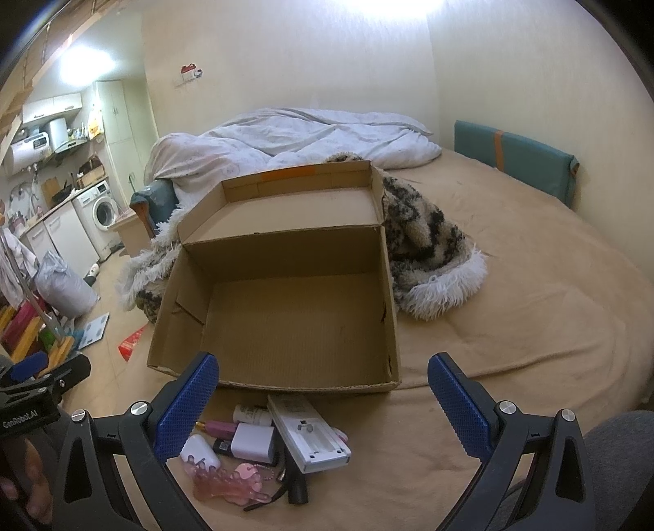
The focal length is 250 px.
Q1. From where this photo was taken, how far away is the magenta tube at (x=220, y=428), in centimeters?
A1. 24.3cm, roughly.

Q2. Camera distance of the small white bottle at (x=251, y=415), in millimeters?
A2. The small white bottle at (x=251, y=415) sits about 252mm away.

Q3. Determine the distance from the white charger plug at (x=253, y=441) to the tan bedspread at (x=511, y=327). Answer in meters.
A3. Close to 0.381m.

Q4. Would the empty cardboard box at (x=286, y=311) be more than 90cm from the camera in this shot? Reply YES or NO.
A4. NO

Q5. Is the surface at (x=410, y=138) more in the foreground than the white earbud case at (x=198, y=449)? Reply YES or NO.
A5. NO

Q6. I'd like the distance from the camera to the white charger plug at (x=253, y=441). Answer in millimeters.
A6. Depth: 215mm.

